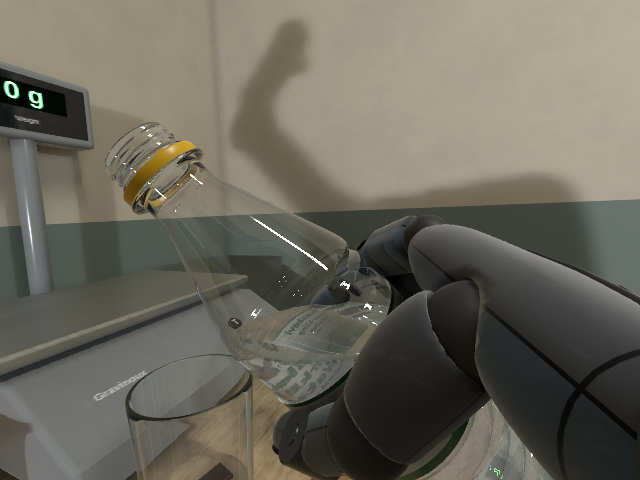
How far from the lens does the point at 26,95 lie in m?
0.43

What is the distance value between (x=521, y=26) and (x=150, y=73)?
2.539 feet

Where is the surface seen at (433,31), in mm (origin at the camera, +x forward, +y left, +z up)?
(661, -240, 441)

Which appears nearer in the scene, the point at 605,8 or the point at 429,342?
the point at 429,342

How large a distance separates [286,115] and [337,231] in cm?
33.2

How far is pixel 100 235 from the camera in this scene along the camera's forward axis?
23.67 inches

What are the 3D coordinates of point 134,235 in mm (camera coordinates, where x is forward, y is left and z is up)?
(665, 395, 10)

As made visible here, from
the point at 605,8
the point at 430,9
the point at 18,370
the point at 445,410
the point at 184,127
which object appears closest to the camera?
the point at 445,410

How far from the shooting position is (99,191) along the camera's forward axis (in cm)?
60.0

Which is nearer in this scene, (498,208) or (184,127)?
(498,208)

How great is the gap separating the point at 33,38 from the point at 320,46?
55.0cm

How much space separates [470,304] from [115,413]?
29.1cm

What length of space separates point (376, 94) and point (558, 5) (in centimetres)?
35.4

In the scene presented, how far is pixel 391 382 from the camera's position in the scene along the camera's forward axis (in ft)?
0.23

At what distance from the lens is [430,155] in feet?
2.26

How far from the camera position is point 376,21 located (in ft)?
2.31

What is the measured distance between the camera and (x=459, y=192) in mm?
673

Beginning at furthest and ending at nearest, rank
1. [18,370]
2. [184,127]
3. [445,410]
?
[184,127]
[18,370]
[445,410]

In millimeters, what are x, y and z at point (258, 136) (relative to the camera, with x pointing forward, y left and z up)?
(856, 169, 284)

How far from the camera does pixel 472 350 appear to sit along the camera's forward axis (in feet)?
0.20

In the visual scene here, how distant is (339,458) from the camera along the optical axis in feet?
0.26

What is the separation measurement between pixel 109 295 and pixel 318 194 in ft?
1.69

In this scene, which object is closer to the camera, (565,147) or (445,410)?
(445,410)
